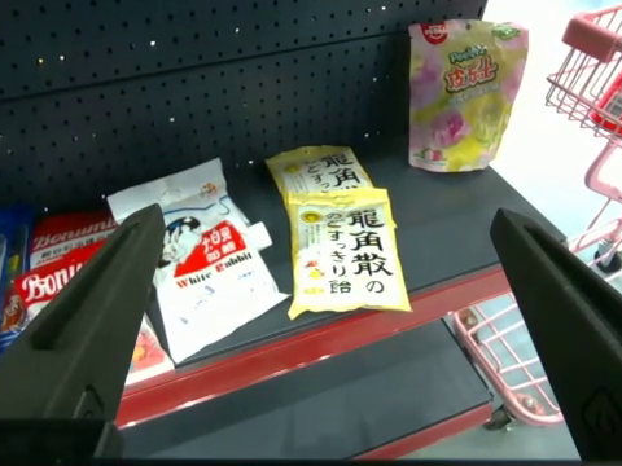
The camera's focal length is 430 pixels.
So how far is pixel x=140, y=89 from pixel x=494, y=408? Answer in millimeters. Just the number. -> 818
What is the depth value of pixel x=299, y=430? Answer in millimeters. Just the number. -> 758
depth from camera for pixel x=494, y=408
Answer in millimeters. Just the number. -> 819
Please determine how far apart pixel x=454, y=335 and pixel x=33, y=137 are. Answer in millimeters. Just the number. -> 804
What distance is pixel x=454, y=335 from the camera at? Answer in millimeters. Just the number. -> 881
